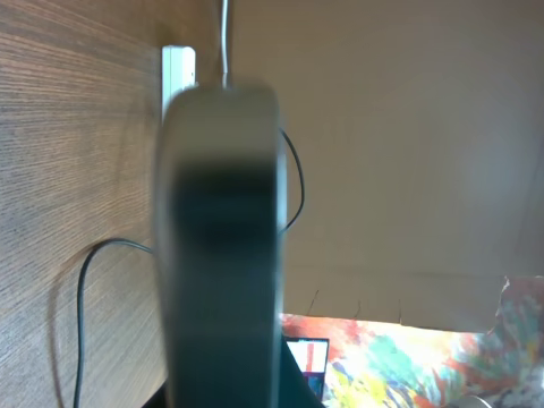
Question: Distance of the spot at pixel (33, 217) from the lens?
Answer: 20.4 cm or so.

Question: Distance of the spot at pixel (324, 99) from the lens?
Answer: 77.6 cm or so.

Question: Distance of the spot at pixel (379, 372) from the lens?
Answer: 272.2 cm or so.

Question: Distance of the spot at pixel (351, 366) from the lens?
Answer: 272.6 cm or so.

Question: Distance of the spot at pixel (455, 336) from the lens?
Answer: 261.9 cm or so.

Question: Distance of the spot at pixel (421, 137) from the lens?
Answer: 79.2 cm or so.

